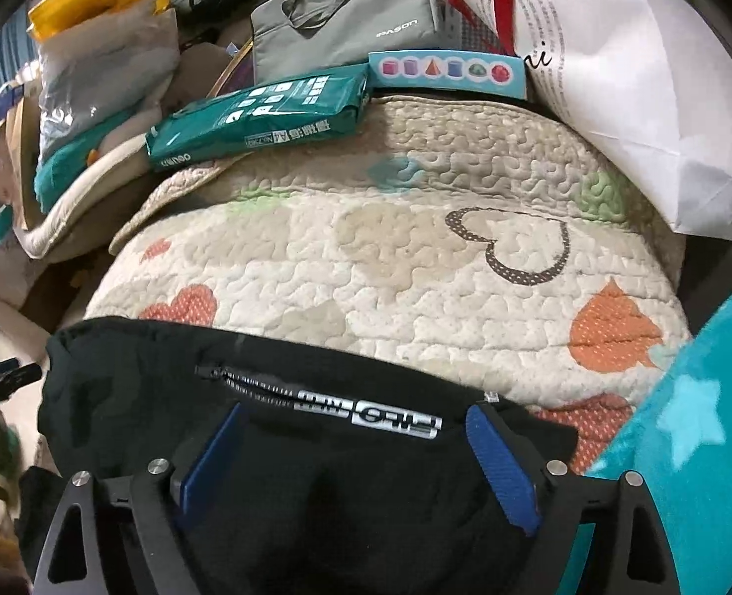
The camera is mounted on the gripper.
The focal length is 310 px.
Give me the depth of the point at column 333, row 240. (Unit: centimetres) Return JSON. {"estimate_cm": 26.5}
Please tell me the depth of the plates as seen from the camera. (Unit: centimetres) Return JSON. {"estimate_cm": null}
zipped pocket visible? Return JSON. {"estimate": true}
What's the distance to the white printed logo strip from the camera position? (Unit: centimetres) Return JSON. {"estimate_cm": 14.9}
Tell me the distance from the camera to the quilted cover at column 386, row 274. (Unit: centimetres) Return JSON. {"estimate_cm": 23.5}
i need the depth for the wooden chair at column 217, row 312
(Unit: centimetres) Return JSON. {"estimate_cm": null}
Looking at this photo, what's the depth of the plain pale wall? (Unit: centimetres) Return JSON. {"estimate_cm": null}
